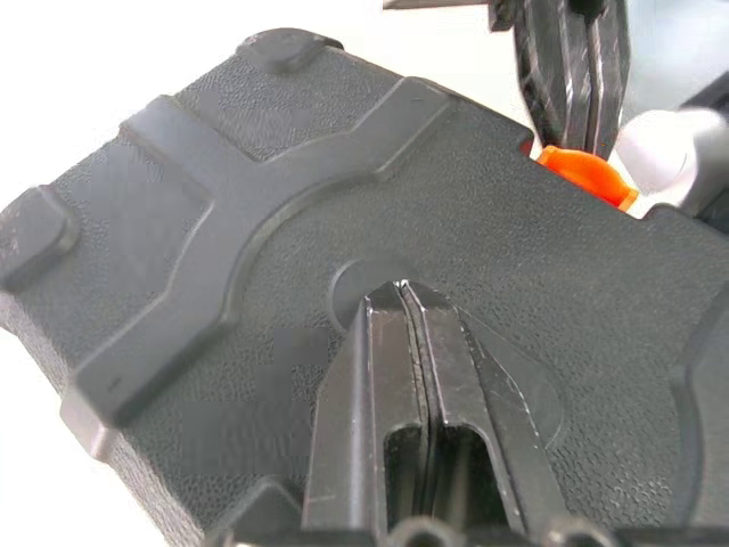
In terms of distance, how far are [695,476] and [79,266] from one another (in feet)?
0.490

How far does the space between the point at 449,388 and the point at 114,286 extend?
9.1 cm

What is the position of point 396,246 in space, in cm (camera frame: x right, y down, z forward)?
(0.8, -0.7, 12.0)

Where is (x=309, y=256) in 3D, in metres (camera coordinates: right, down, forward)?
(-0.014, -0.004, 0.117)

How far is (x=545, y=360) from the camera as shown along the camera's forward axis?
4.18 inches

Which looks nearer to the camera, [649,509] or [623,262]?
[649,509]

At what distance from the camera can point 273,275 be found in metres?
0.114

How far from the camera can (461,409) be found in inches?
2.42

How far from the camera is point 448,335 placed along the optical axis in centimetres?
7.3

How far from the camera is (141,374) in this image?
100 millimetres

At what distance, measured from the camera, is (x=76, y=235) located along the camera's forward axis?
0.123 meters

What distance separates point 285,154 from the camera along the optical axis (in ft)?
0.439

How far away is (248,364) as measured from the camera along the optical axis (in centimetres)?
10.3

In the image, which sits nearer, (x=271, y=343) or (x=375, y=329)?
(x=375, y=329)

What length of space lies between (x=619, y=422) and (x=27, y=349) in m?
0.144

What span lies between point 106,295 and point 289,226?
0.049 metres

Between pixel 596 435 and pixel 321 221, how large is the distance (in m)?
0.083

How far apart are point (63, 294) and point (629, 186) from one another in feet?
0.522

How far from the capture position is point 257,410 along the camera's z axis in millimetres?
97

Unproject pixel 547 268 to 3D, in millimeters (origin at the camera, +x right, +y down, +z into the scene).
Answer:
(48, -1, 119)
